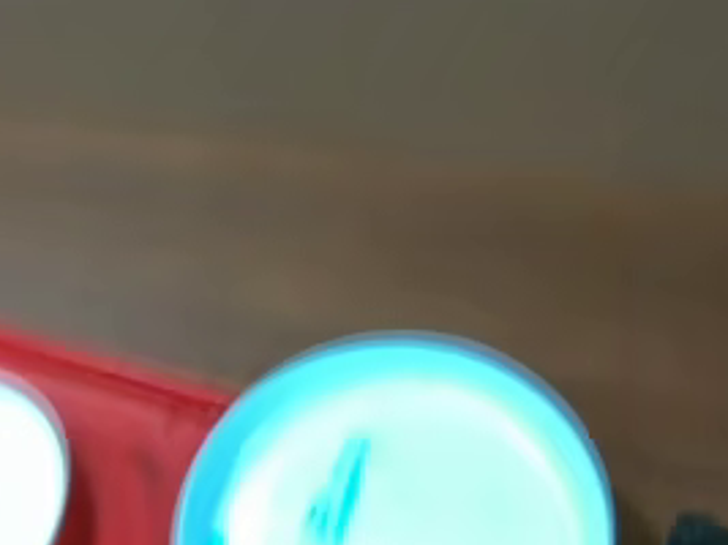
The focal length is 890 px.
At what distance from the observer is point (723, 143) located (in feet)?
1.86

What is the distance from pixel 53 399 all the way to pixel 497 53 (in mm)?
343

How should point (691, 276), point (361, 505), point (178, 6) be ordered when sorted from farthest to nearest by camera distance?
point (178, 6) > point (691, 276) > point (361, 505)

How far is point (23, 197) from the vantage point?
645 mm

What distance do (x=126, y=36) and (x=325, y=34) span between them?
16.0 centimetres

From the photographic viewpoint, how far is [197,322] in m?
0.53

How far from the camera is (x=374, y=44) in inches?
23.09

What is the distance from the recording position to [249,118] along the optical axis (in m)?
0.66

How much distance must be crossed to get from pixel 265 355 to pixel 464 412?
13.0 centimetres

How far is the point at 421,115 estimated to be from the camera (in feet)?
2.02

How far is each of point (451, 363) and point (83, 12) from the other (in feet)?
1.31

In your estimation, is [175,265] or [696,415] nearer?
[696,415]

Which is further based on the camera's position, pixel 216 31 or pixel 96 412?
pixel 216 31

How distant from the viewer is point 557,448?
405 millimetres

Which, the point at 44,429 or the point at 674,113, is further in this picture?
the point at 674,113

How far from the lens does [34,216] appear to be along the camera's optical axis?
0.63 metres

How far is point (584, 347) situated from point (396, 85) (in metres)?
0.22

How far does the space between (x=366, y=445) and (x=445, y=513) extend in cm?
4.9

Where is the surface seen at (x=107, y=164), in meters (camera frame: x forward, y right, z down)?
(0.669, -0.200, -0.084)

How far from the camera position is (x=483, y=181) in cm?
61.7

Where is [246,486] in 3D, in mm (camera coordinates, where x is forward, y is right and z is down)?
(421, -57, 101)

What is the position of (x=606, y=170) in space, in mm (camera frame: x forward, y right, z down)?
(603, 155, -67)

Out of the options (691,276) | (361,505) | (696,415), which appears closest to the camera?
(361,505)
